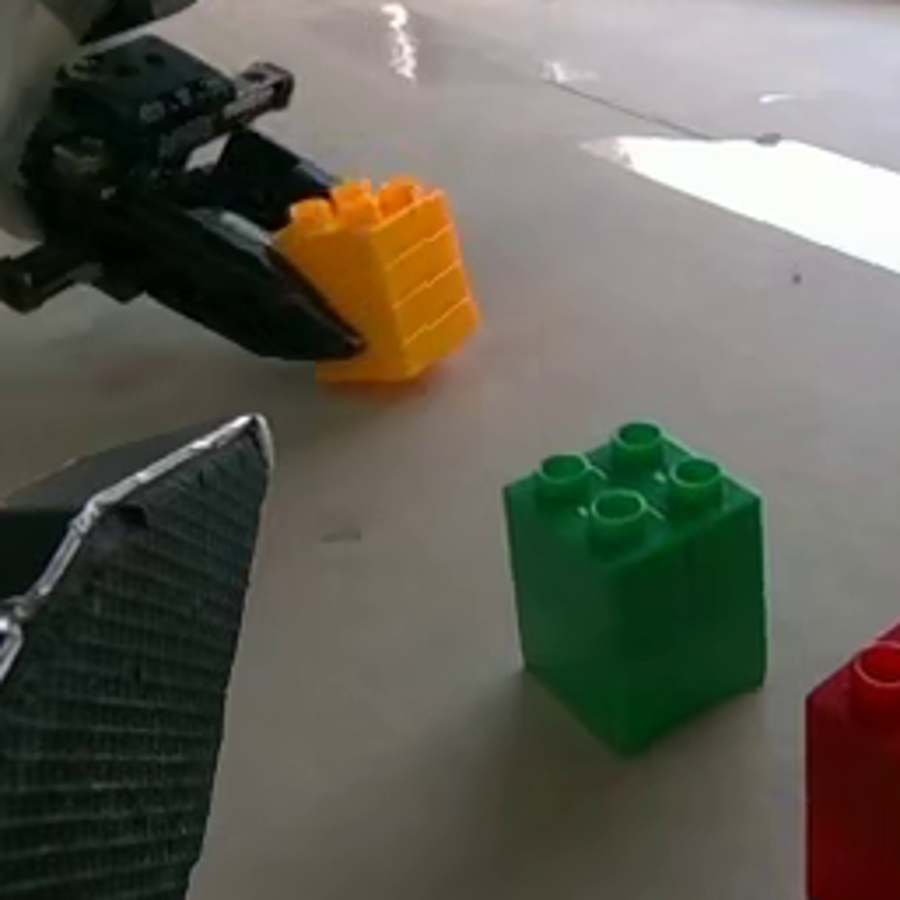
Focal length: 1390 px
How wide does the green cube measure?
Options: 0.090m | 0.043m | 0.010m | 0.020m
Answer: 0.043m
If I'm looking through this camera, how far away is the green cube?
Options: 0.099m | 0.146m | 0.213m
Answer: 0.213m
